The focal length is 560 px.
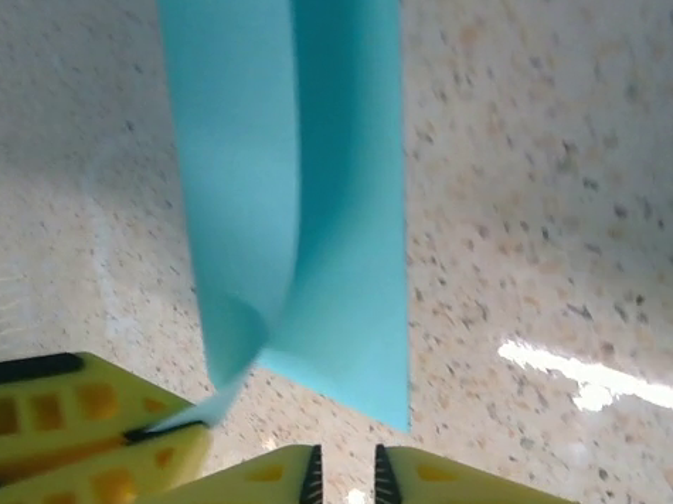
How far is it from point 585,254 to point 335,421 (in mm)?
105

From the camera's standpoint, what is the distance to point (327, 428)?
7.41 inches

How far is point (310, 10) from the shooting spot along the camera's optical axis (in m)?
0.148

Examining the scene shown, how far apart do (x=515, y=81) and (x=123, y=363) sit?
10.63 inches

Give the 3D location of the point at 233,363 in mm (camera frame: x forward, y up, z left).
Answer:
(223, -45, 42)

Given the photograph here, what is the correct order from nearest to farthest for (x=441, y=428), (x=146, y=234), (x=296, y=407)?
(x=441, y=428) → (x=296, y=407) → (x=146, y=234)

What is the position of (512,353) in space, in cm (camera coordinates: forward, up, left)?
(12.9, -2.4, -4.1)

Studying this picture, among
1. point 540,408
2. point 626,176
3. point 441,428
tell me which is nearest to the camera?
point 626,176

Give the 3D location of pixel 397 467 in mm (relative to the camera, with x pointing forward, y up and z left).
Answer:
(78, -31, -9)

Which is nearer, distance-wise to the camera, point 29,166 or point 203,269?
point 203,269

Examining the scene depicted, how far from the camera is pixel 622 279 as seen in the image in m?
0.108

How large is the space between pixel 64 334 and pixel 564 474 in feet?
1.143

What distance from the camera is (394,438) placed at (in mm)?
166

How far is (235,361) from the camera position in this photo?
0.221 meters

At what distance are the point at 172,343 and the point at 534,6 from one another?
21.1cm

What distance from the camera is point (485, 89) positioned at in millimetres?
118

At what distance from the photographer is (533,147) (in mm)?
114

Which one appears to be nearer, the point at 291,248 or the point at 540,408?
the point at 540,408

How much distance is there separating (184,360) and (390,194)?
152 millimetres

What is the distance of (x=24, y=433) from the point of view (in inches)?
5.36

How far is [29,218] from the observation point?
36.9cm

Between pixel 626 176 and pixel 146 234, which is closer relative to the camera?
pixel 626 176
